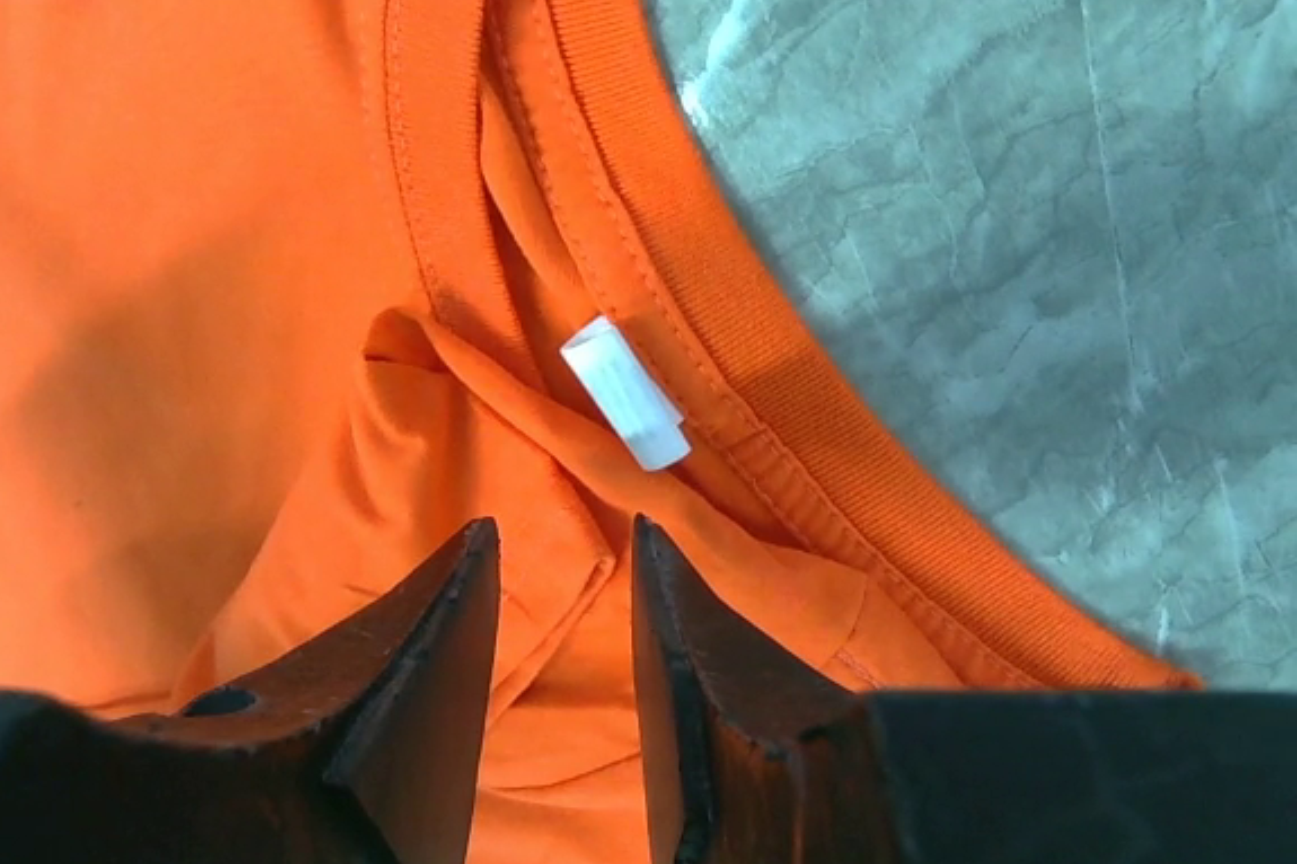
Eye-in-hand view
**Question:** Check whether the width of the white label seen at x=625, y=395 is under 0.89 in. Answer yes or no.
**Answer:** yes

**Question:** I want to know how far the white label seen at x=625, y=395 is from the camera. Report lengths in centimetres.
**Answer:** about 15.1 cm

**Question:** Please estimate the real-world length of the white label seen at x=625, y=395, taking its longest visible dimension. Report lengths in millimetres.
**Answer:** about 28 mm

